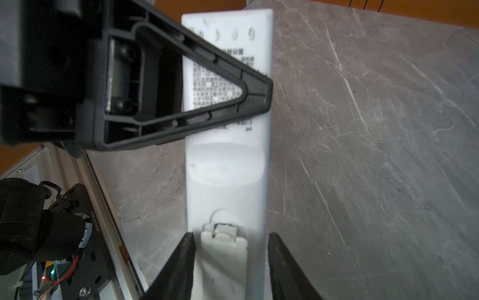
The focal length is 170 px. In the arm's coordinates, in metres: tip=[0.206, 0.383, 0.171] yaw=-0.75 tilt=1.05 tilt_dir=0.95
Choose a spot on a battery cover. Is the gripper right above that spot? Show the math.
Battery cover: at (222, 249)
Going straight down, the gripper lands at: (231, 241)
Offset right in the picture ≈ -0.004 m
Offset up in the picture ≈ -0.004 m
Picture right, in the arm's axes = (cos(yaw), sin(yaw)) = (cos(-0.75), sin(-0.75)) = (0.732, -0.682)
Picture up, in the arm's axes = (-sin(yaw), cos(yaw)) = (0.682, 0.732)
Move = offset right * picture right + offset up * picture up = -0.004 * (0.732, -0.682) + (-0.004) * (0.682, 0.732) = (-0.006, 0.000) m
New position = tip + move = (0.206, 0.383) + (-0.006, 0.000) = (0.200, 0.383) m
Length of the move = sqrt((-0.006)^2 + 0.000^2) = 0.006 m
Lined up (within 0.02 m)? 0.006 < 0.02, so yes
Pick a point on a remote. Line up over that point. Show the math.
Remote: at (227, 166)
Going straight down, the gripper lands at: (231, 241)
Offset right in the picture ≈ 0.003 m
Offset up in the picture ≈ 0.032 m
Picture right, in the arm's axes = (cos(yaw), sin(yaw)) = (cos(-0.75), sin(-0.75)) = (0.732, -0.682)
Picture up, in the arm's axes = (-sin(yaw), cos(yaw)) = (0.682, 0.732)
Move = offset right * picture right + offset up * picture up = 0.003 * (0.732, -0.682) + 0.032 * (0.682, 0.732) = (0.024, 0.021) m
New position = tip + move = (0.206, 0.383) + (0.024, 0.021) = (0.230, 0.404) m
Length of the move = sqrt(0.024^2 + 0.021^2) = 0.032 m
Lined up before moving (within 0.02 m)? 0.032 >= 0.02, so no
